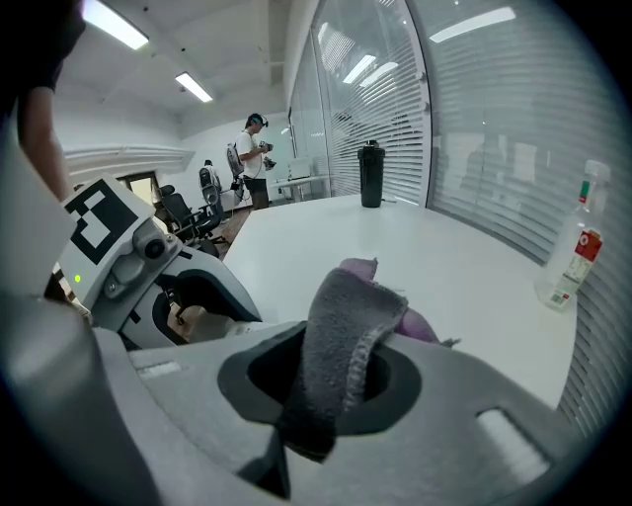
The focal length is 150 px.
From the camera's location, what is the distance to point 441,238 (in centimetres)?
26.3

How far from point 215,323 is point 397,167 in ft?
2.24

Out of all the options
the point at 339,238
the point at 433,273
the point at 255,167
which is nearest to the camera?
the point at 433,273

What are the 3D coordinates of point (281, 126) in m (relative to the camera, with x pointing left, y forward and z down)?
(0.936, 3.061, -3.085)

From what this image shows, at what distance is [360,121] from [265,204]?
1638mm

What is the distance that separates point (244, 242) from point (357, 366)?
0.35m

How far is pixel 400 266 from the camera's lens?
0.21m

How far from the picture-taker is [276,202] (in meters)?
3.38

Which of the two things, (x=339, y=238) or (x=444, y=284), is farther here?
(x=339, y=238)

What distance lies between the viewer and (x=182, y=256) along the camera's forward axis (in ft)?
0.37

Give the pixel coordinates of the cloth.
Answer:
(346,315)

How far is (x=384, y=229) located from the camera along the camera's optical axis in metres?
0.32

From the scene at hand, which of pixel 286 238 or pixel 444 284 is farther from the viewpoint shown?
pixel 286 238

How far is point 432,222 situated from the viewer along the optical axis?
32.9 centimetres

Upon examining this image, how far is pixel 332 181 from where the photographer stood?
4.578ft

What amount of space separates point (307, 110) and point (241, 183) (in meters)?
1.28

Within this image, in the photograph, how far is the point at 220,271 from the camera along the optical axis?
14.2cm

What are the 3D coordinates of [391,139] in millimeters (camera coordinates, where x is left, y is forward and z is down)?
(-286, 481, -434)
